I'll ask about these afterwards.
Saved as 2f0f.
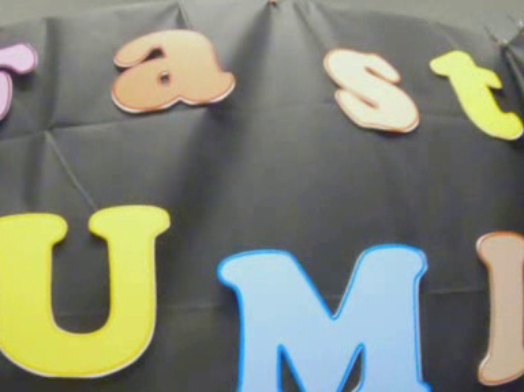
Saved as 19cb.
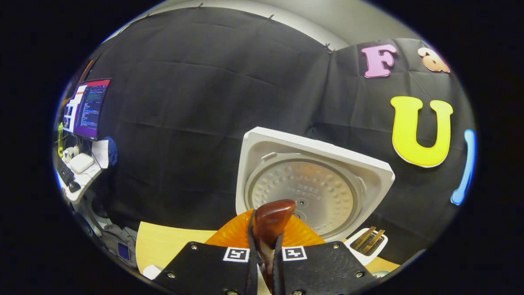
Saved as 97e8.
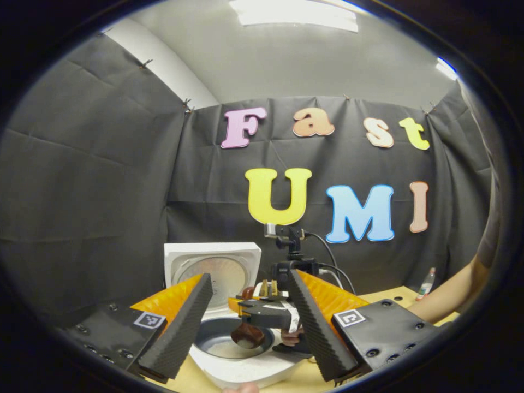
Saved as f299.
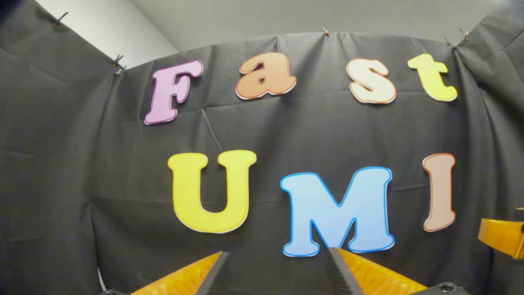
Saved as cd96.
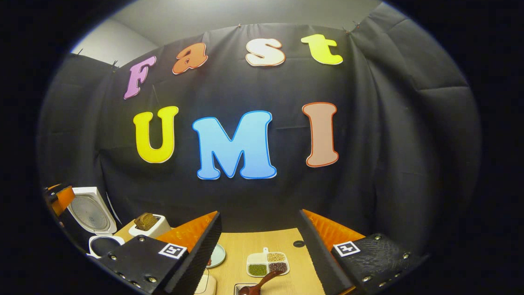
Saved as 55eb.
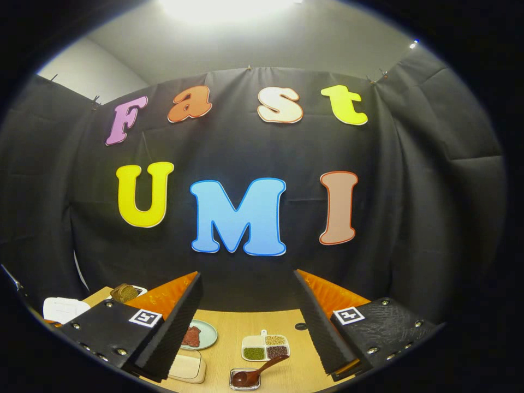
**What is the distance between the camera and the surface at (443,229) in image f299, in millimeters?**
484 millimeters from the camera.

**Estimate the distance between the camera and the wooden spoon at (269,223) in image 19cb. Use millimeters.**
Its depth is about 89 millimeters.

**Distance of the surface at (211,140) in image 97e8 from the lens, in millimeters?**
Estimated at 1050 millimeters.

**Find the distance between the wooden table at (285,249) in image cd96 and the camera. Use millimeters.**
Roughly 462 millimeters.

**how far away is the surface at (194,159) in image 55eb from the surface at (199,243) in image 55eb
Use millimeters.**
Looks like 351 millimeters.

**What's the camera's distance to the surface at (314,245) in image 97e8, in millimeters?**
804 millimeters from the camera.

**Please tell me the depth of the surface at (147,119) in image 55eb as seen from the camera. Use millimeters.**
It's about 614 millimeters away.

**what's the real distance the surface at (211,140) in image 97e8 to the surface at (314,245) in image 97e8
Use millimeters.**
Estimated: 937 millimeters.

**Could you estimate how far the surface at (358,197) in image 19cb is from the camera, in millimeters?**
Looks like 143 millimeters.

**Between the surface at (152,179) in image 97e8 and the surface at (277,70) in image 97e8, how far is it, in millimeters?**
Estimated: 2137 millimeters.

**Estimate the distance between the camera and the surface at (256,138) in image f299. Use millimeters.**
Depth: 773 millimeters.

